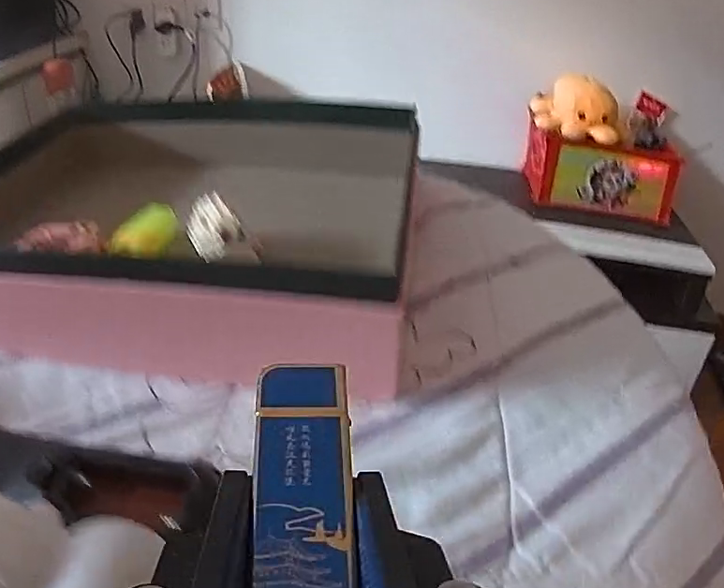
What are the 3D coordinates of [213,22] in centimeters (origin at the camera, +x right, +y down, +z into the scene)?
(-33.5, -65.3, 123.7)

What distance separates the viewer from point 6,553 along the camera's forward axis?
11.2cm

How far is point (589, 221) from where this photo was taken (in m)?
1.13

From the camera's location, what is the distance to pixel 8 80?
3.299 feet

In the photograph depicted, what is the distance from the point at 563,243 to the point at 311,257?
15.9 cm

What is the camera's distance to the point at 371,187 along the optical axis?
401 mm

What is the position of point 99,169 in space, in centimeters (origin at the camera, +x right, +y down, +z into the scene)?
(-20.6, -10.4, 42.1)

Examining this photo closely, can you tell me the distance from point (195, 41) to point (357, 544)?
54.81 inches

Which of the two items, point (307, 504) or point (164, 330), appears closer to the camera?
point (307, 504)

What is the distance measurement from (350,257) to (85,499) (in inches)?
7.59

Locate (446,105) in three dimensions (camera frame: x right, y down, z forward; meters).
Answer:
(0.202, -0.441, 1.295)

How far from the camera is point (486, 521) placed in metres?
0.18

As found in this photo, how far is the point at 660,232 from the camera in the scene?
3.670 ft

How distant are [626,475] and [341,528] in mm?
149

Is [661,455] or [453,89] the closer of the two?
[661,455]

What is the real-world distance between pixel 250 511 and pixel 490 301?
215mm

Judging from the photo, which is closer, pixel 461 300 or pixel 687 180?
pixel 461 300

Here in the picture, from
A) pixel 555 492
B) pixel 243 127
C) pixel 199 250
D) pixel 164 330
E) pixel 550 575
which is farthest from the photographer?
pixel 243 127

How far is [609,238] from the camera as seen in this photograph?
1.08m

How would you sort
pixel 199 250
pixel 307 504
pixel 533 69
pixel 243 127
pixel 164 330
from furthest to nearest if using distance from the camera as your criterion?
pixel 533 69 > pixel 243 127 > pixel 199 250 > pixel 164 330 > pixel 307 504

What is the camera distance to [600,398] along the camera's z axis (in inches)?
9.16

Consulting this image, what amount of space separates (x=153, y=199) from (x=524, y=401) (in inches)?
11.03

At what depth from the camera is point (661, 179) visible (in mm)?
1104
